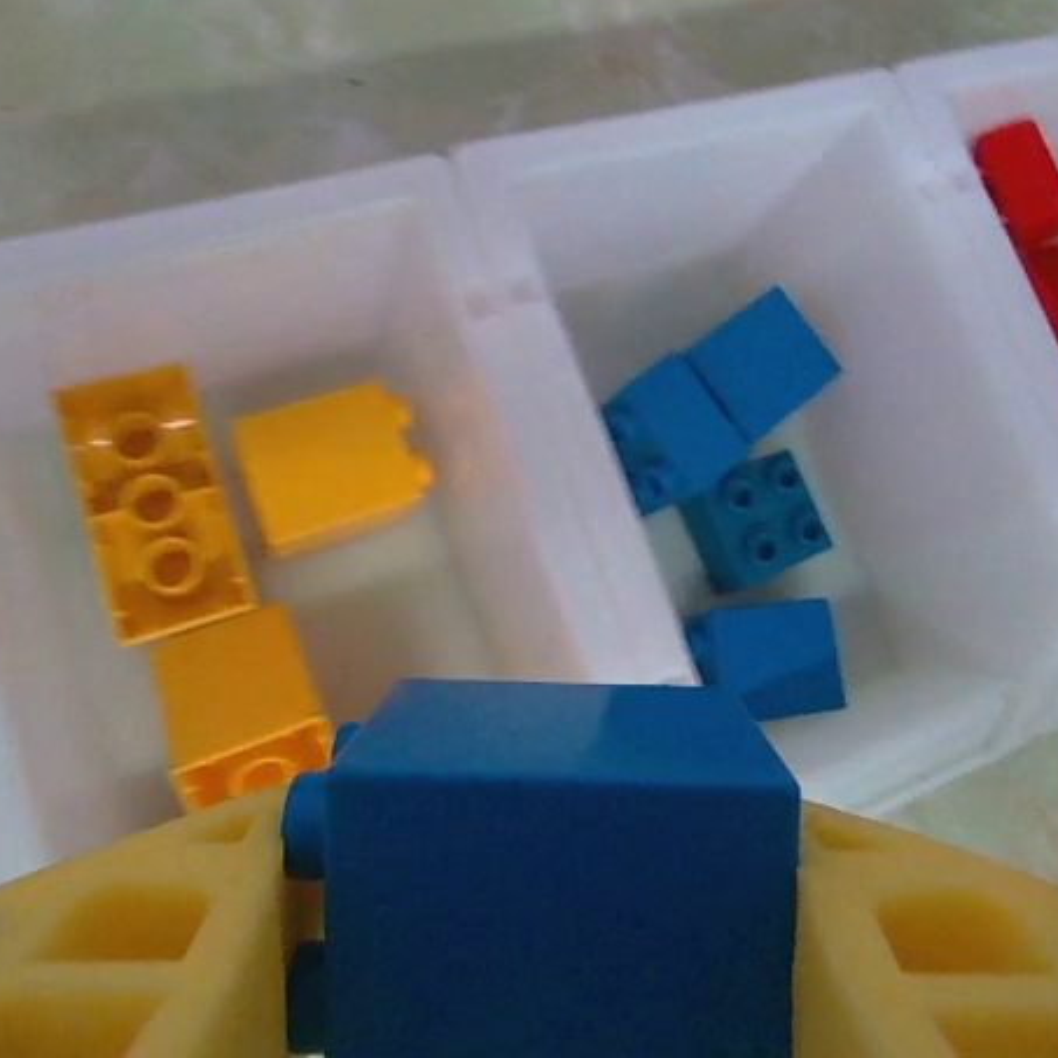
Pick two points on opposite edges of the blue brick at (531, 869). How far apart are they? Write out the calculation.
Actual size ≈ 3.6 cm
Endpoints: (325, 869), (795, 869)
Apparent size = 795 - 325 = 470 px
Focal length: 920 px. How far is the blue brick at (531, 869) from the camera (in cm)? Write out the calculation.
Distance = focal length × actual size / apparent size = 920 × 3.6 / 470 = 7.0 cm
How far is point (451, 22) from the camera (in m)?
0.296
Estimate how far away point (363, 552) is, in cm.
25.0
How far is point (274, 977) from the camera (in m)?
0.058
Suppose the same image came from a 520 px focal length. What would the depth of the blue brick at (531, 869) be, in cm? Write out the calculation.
Distance = focal length × actual size / apparent size = 520 × 3.6 / 470 = 4.0 cm
